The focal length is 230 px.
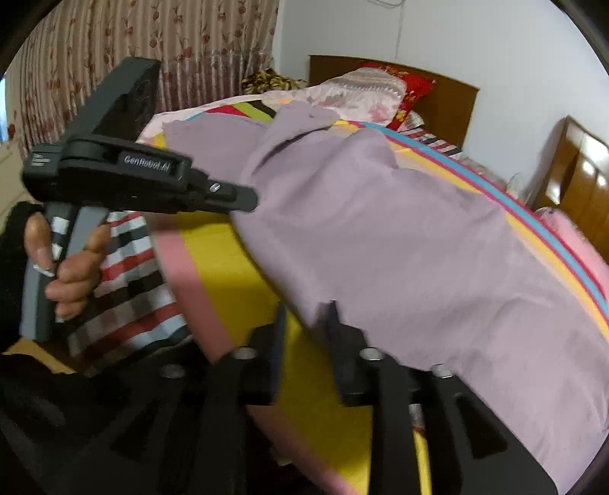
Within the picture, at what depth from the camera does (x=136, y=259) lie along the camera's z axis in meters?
0.388

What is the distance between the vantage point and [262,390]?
6.5cm

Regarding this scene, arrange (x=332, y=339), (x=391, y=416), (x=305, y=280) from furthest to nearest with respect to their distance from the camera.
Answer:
(x=305, y=280), (x=332, y=339), (x=391, y=416)

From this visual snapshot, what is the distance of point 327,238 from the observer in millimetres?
194

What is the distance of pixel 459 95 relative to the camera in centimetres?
101.5

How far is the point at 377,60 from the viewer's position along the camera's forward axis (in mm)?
1289

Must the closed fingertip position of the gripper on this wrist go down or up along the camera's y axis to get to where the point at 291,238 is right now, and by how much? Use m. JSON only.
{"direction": "up", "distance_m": 0.046}

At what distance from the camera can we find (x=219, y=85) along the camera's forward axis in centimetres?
166.5

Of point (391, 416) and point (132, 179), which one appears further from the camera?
point (132, 179)

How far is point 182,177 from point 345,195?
0.513 feet

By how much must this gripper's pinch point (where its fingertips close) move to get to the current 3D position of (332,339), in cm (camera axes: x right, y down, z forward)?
(0.9, -0.1, -3.9)

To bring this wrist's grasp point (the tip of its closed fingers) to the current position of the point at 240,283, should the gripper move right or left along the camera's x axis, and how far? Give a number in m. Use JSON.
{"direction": "left", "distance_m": 0.050}

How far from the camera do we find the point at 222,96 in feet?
5.758

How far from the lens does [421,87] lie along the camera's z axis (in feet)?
3.595

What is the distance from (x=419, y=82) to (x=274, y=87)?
1.196m

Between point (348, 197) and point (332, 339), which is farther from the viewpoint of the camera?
point (348, 197)

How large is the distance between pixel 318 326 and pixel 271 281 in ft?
0.175

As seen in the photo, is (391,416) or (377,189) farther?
(377,189)

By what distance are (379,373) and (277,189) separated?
19.0 cm

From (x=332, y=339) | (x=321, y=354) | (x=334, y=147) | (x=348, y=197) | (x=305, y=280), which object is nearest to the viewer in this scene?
(x=332, y=339)

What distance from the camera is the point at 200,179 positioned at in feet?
0.450

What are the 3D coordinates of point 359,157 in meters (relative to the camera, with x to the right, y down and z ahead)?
(0.061, -0.107, 0.249)

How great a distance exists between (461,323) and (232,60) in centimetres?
246.5

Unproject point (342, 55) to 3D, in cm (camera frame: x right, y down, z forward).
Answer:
(30.5, -165.7, 145.7)

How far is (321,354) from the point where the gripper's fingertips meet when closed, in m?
0.029

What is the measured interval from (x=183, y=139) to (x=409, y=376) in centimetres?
47.0

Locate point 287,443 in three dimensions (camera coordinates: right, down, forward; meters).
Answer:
(-0.010, 0.103, 0.095)
